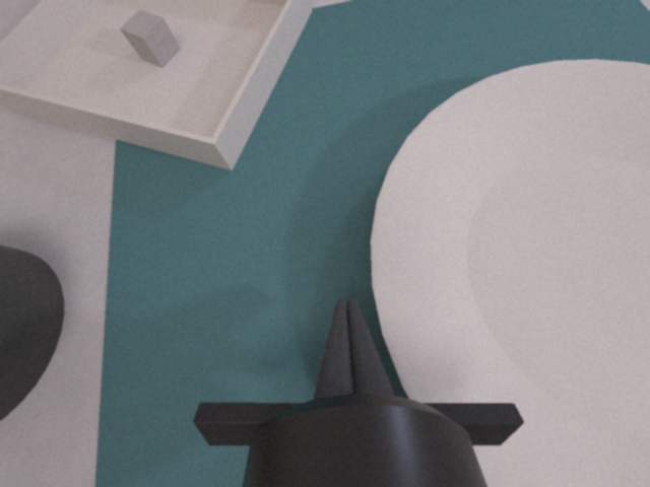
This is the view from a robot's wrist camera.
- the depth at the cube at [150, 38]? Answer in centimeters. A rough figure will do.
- It's roughly 20 centimeters from the lens.
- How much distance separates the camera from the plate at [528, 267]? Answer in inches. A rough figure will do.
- It's roughly 6 inches from the lens.
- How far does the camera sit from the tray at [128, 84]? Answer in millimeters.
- 212 millimeters from the camera.
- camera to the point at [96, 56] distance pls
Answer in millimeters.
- Somewhere near 225 millimeters.
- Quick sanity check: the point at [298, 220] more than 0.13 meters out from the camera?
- Yes.
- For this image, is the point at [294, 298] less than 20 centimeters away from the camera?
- Yes.
